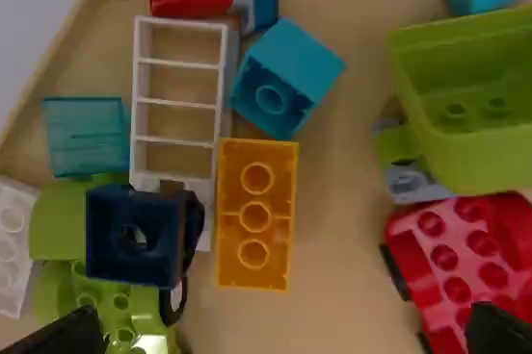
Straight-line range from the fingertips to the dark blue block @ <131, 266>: 7 cm.
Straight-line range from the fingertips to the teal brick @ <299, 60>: 10 cm.
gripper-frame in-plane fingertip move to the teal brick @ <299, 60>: Right by 1 cm, then up by 5 cm.
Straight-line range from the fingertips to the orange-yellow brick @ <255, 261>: 7 cm.
